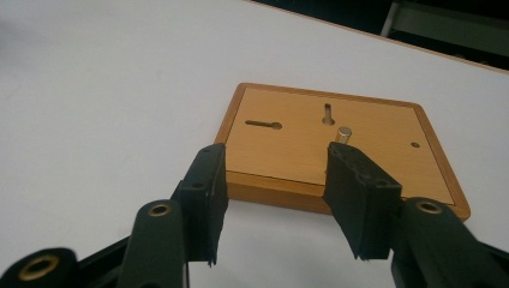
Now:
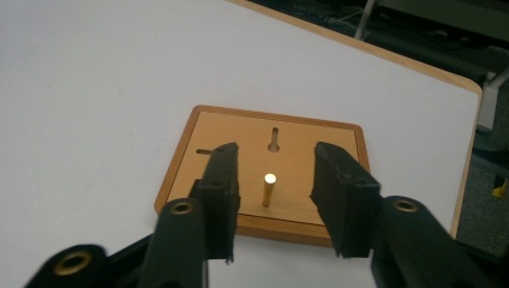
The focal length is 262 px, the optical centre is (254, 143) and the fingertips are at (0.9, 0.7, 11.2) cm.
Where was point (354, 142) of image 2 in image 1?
[416, 118]
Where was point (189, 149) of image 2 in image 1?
[236, 120]
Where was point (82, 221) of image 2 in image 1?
[118, 189]
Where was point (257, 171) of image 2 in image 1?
[312, 141]
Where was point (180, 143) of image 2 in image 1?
[227, 115]
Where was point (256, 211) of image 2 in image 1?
[316, 179]
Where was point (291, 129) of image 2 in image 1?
[344, 105]
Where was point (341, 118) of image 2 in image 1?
[398, 96]
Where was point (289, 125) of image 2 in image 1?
[342, 102]
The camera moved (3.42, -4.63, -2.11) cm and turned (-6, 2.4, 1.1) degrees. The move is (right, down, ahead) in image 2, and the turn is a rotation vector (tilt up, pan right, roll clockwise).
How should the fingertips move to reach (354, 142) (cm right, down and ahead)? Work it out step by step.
In image 1: (416, 118)
Lens distortion: small
With the camera's turn undone = (416, 118) rotated by (6, -2.4, -1.1) degrees = (403, 88)
Disparity in y = 88 - 142 = -54 px
Pixels from centre = 88 - 143 = -55 px
Depth = (focal length * move down - pixels from centre * move ahead) / disparity = (262 * (-4.63) - (-55) * (-2.11)) / (-54) = (-1213.06 - 116.05) / (-54) = -1329.11 / (-54) = 24.6 cm
Right of the camera = (x - centre x) * depth / focal length = (354 - 254) * 24.6 / 262 = 9.4 cm
Down from the camera = (y - centre y) * depth / focal length = (142 - 143) * 24.6 / 262 = -0.1 cm
From the fingertips = (right, down, depth) - fingertips = (9.4, -0.1, 24.6) - (0.9, 0.7, 11.2) = (8.5, -0.8, 13.4) cm
Would the fingertips close on that exact spot? no
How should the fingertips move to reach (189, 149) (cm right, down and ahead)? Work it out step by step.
In image 1: (236, 120)
Lens distortion: small
With the camera's turn undone = (236, 120) rotated by (6, -2.4, -1.1) degrees = (224, 92)
Disparity in y = 92 - 149 = -57 px
Pixels from centre = 92 - 143 = -51 px
Depth = (focal length * move down - pixels from centre * move ahead) / disparity = (262 * (-4.63) - (-51) * (-2.11)) / (-57) = (-1213.06 - 107.61) / (-57) = -1320.67 / (-57) = 23.2 cm
Right of the camera = (x - centre x) * depth / focal length = (189 - 254) * 23.2 / 262 = -5.8 cm
Down from the camera = (y - centre y) * depth / focal length = (149 - 143) * 23.2 / 262 = 0.5 cm
From the fingertips = (right, down, depth) - fingertips = (-5.8, 0.5, 23.2) - (0.9, 0.7, 11.2) = (-6.7, -0.2, 12.0) cm
Would the fingertips close on that exact spot? no
